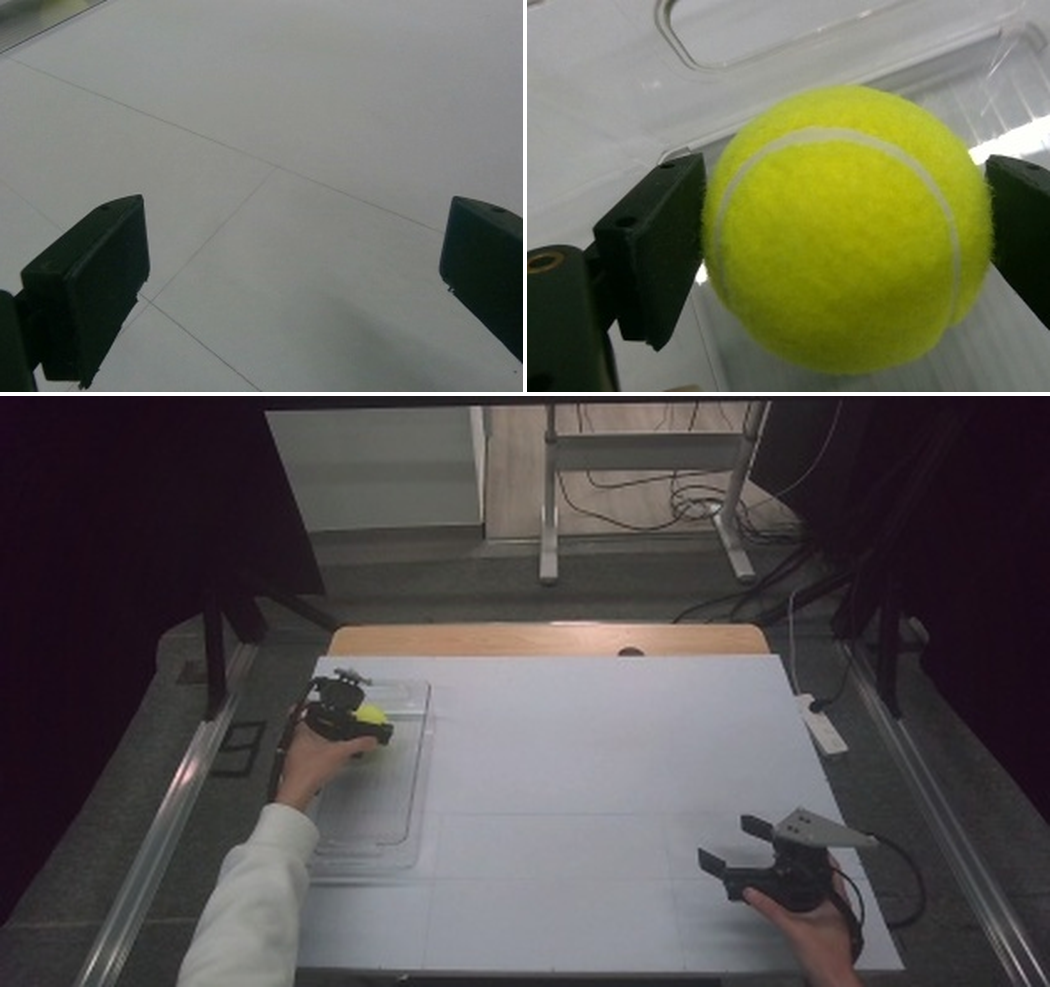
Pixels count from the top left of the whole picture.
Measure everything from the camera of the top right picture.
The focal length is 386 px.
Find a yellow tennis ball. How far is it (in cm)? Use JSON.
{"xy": [843, 231], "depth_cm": 7.4}
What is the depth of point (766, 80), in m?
0.139
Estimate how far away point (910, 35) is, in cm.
13.8
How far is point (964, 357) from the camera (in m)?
0.115
